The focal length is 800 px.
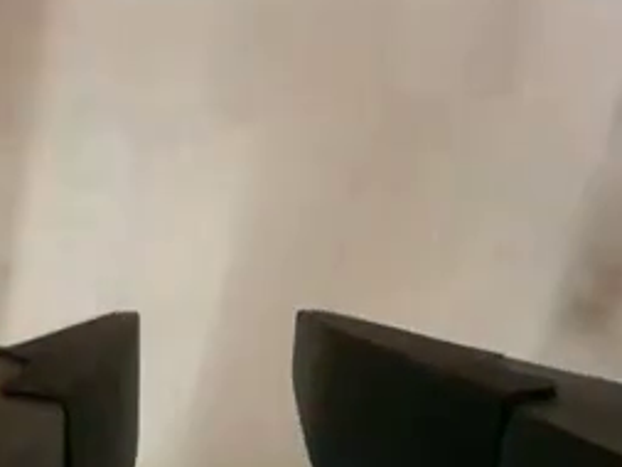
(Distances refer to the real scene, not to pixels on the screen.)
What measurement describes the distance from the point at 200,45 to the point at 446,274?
0.153 m

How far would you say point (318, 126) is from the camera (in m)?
0.358

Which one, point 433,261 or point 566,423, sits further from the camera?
point 433,261

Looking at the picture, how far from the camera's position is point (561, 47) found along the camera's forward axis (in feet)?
1.190

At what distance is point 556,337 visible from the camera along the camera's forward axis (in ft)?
1.318

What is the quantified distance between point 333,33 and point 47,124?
13.1cm

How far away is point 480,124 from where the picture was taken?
36.8cm

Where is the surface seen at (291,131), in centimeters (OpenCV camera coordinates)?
(-1.0, -4.5, 35.7)

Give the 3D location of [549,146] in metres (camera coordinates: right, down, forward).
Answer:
(0.100, -0.038, 0.375)

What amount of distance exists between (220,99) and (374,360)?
0.275m

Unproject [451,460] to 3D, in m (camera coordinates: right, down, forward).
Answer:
(0.012, 0.020, 0.075)

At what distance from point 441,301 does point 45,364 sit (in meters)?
0.329

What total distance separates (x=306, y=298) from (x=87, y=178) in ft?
0.381

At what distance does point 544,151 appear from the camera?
37.5 cm

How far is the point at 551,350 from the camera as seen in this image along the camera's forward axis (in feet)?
1.325

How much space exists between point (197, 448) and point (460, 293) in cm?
14.7

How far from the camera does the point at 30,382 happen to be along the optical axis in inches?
2.56

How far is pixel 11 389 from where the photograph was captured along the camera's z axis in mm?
63

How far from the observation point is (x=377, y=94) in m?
0.358

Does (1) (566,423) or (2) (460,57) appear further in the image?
(2) (460,57)
